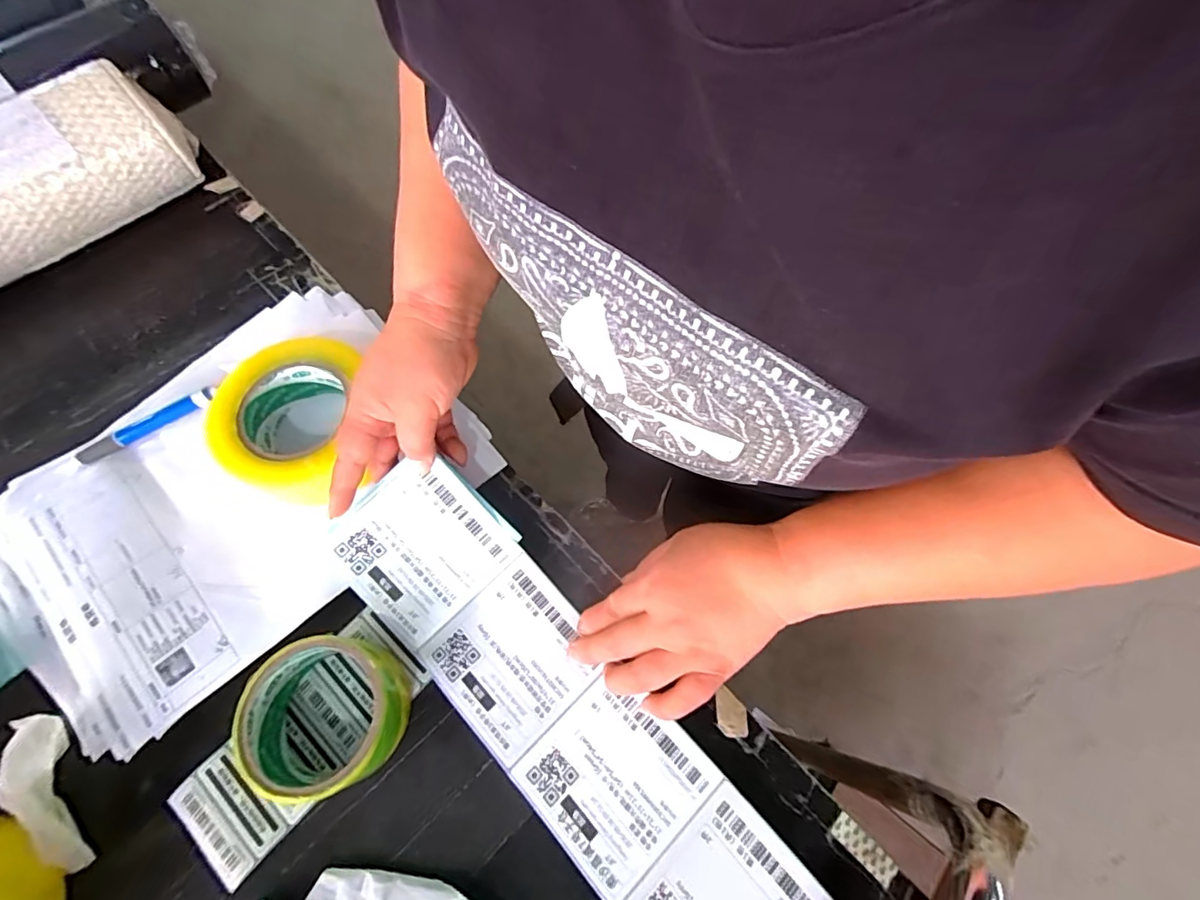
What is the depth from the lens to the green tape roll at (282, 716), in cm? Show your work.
Edges: (232, 719), (409, 719)
Physical size across the view ≈ 11.3 cm
Size in the image = 409 − 232 = 177 px
Focal length ≈ 520 px
Distance from the camera = focal length × physical size / size in the image = 520 × 11.3 / 177 = 33.2 cm
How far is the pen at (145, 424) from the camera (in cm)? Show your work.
Edges: (77, 461), (214, 392)
Physical size across the view ≈ 12.5 cm
Size in the image = √((214 − 77)² + (461 − 392)²) = 153 px
Distance from the camera = focal length × physical size / size in the image = 520 × 12.5 / 153 = 42.5 cm
